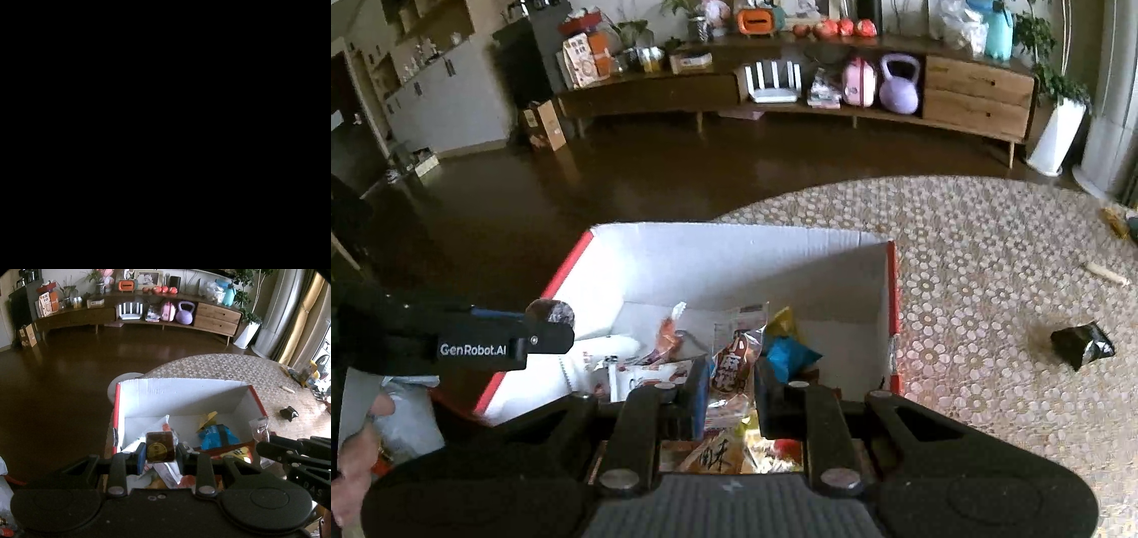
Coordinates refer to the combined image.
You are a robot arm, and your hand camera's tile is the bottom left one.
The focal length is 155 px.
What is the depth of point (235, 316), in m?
1.313
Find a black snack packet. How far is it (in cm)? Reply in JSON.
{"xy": [288, 412], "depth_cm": 38.1}
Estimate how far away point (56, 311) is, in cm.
129.7
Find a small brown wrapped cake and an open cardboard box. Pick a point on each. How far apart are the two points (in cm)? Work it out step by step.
Small brown wrapped cake: pixel (159, 447), depth ≈ 12.9 cm
Open cardboard box: pixel (182, 391), depth ≈ 30.2 cm
Gap in the image plane ≈ 8.1 cm
Depth gap = 30.2 - 12.9 = 17.3 cm
Total distance = √(gap in the image plane² + depth gap²) = √(8.1² + 17.3²) = 19.1 cm
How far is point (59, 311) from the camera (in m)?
1.285
